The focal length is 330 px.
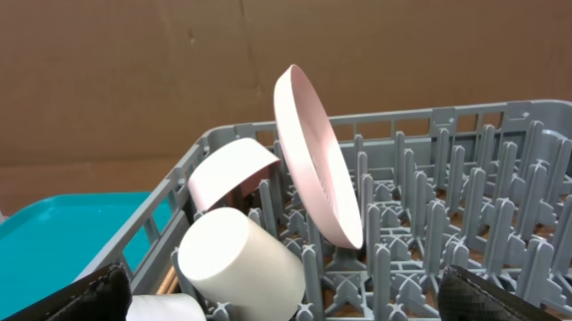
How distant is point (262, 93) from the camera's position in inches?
23.86

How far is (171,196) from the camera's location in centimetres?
36.2

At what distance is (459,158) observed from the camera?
0.366 meters

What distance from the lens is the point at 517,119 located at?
435 mm

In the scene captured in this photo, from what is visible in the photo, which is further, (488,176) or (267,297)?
(488,176)

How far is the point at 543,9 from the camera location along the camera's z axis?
48.9cm

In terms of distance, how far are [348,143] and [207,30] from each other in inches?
12.58

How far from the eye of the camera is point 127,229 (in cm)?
27.4

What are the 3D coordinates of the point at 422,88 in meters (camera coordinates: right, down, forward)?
(0.237, -0.125, 0.563)

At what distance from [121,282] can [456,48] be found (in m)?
0.587

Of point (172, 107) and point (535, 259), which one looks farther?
point (172, 107)

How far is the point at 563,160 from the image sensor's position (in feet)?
1.203

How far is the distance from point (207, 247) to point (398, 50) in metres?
0.469

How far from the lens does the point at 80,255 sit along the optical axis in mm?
407

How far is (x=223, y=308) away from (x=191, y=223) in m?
0.203

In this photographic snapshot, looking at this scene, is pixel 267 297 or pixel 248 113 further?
pixel 248 113

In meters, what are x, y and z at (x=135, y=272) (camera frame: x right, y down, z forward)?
(-0.133, 0.099, 0.281)

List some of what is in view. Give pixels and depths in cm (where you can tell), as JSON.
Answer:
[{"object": "pinkish bowl", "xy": [232, 169], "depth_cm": 34.7}, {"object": "cup", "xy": [241, 269], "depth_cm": 21.1}, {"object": "plate", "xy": [314, 156]}]
